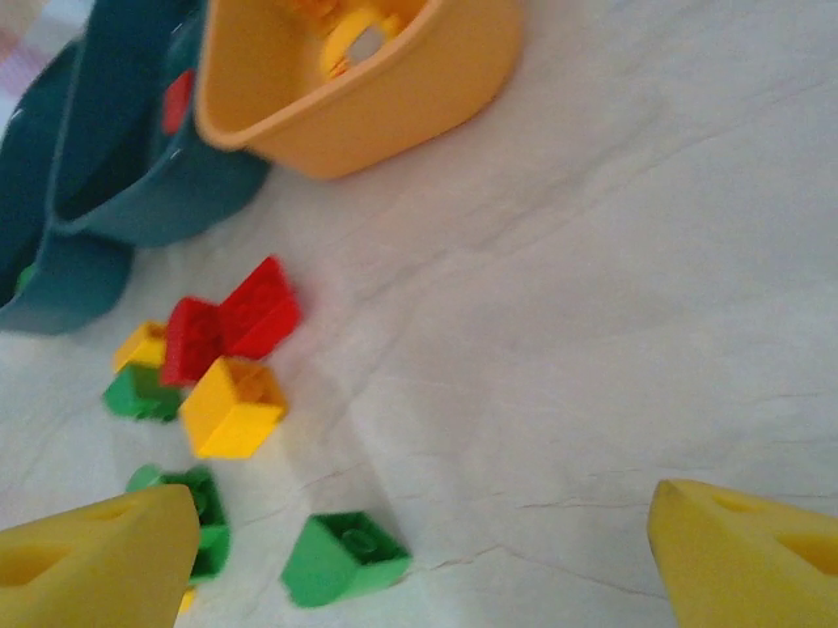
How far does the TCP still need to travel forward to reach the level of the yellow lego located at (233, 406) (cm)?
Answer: 12.6 cm
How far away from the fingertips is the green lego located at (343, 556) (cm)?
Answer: 10.3 cm
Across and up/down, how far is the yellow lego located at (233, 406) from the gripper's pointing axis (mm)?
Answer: left by 85 mm, down by 69 mm
